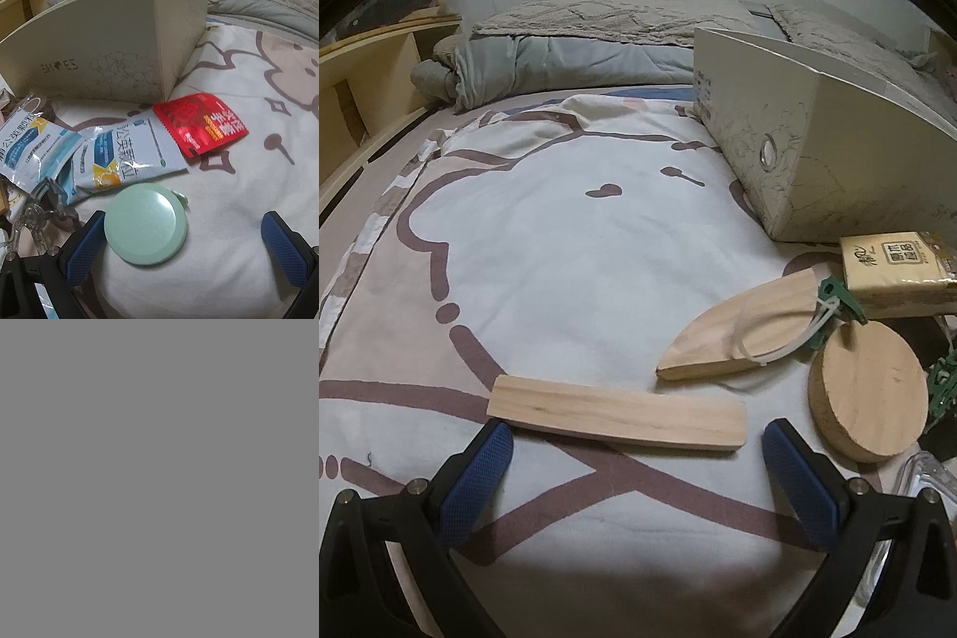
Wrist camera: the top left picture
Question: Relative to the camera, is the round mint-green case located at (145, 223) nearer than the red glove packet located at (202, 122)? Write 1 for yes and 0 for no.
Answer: 1

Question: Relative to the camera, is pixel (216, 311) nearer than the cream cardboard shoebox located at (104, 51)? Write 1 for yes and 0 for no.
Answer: 1

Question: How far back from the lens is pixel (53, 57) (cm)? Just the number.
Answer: 14.4

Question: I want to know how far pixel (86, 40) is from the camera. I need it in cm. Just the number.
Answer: 12.1

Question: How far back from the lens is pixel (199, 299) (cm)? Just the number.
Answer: 7.7

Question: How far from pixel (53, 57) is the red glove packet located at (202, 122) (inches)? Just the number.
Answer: 6.7

